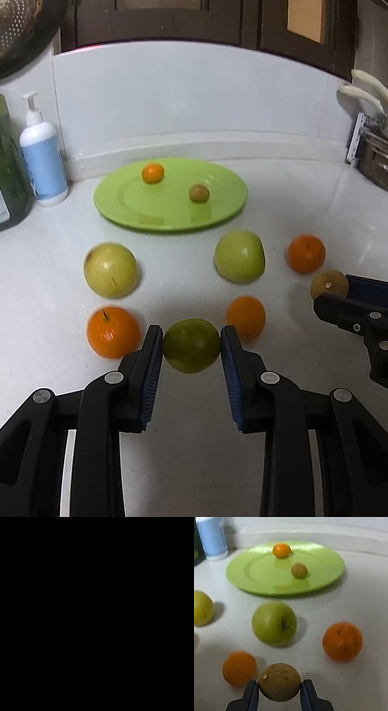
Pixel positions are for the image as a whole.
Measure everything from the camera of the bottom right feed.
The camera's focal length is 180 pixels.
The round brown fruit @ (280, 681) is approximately 1.0 in in width.
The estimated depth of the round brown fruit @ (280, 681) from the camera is 4.4 in.
